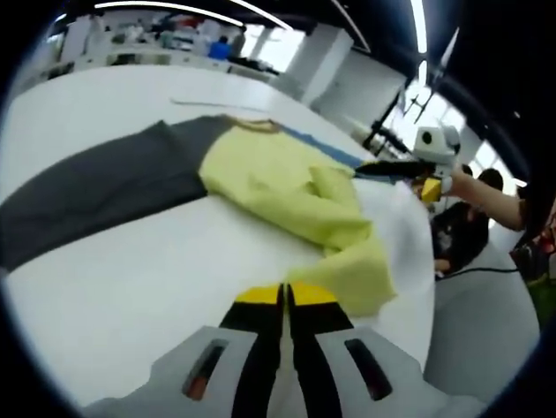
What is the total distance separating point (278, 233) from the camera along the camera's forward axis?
17.2 centimetres

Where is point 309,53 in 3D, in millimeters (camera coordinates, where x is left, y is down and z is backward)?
(-690, -3560, -3160)

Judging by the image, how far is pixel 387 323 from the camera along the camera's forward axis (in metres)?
0.139

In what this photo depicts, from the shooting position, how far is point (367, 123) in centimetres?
386.4

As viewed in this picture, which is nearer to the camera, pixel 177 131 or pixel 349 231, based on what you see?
pixel 349 231

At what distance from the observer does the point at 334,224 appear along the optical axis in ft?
0.513

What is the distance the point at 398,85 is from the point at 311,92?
88.00 inches

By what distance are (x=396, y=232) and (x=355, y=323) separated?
22.2 cm

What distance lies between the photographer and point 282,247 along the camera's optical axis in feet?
0.532

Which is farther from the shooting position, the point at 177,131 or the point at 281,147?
the point at 281,147

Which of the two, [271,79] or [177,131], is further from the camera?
[271,79]

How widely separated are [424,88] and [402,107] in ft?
12.626

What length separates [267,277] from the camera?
0.441ft

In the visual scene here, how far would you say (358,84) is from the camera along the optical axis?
11.963ft

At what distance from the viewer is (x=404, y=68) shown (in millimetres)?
2727

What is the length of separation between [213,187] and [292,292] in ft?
0.381

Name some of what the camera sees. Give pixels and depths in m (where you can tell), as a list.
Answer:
- garment (294,191)
- brown collar (254,125): 0.323 m

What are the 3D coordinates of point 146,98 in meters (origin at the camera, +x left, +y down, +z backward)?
(0.268, -0.218, -0.256)
